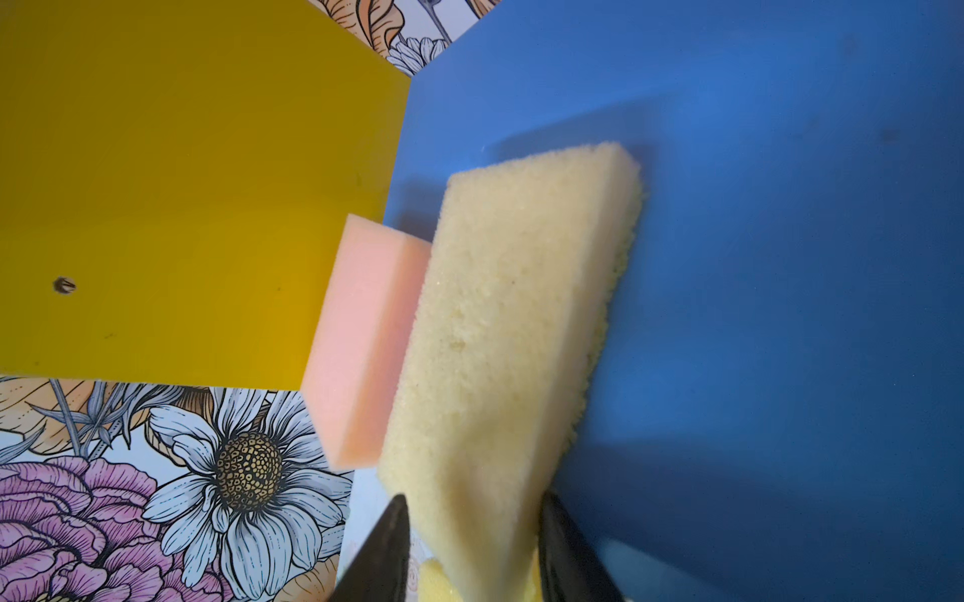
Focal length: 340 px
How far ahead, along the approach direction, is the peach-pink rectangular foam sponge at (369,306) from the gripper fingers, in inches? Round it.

3 in

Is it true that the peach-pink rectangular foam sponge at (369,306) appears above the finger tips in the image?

yes

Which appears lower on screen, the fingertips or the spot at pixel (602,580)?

the spot at pixel (602,580)

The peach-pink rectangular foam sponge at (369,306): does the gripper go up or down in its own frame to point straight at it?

up

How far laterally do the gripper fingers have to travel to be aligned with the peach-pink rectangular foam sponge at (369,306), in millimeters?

left: 44 mm

